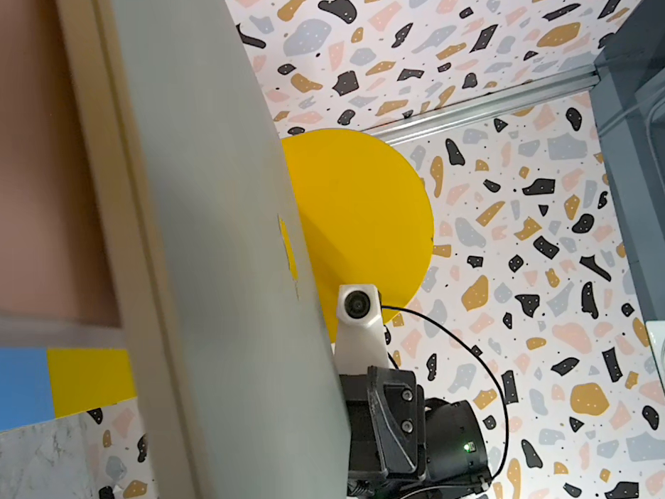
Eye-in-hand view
Of the spot at (415,78) and the spot at (374,259), the one nearer the lens is the spot at (374,259).
As the crow flies, the spot at (415,78) to the spot at (374,259) is 13 in.
From the camera's viewpoint, the farther of the spot at (124,8) and the spot at (109,490) is the spot at (109,490).
From the lens, the spot at (605,369) is about 30 in away.
The vector from the spot at (109,490) to the spot at (124,8) has a length of 34 in.
The camera sees the spot at (413,496) at a depth of 15 in.
